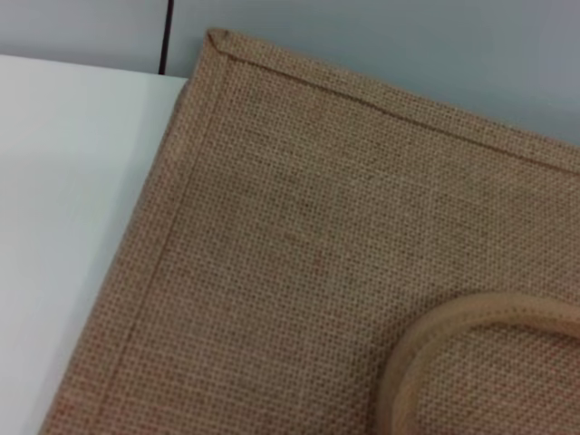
**Question:** Depth reading at point (74, 285)? A rough figure will do. Tell me briefly.
**Answer:** Roughly 225 millimeters from the viewpoint.

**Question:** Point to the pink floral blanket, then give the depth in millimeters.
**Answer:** I can't answer that: there isn't a pink floral blanket in the photo.

**Question:** From the camera, how far is point (421, 376)? A rough figure will do. Tell me briefly.
**Answer:** Around 226 millimeters.

**Question:** handle visible?
**Answer:** yes

